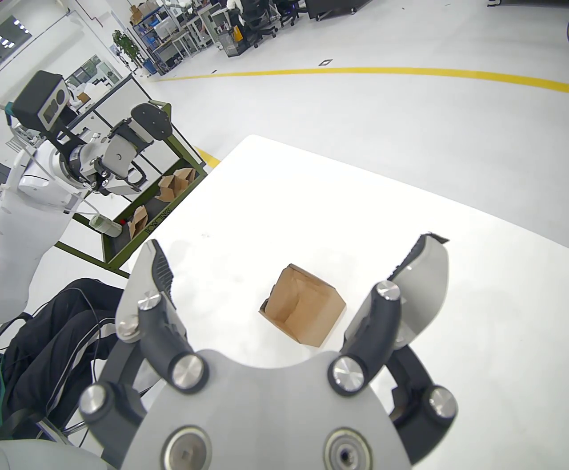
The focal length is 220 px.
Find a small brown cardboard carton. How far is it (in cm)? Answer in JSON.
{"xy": [141, 216], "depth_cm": 112.2}
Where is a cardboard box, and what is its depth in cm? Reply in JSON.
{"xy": [303, 305], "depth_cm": 30.1}
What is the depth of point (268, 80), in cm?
269.3
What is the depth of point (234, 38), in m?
3.597
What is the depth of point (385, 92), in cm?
159.7
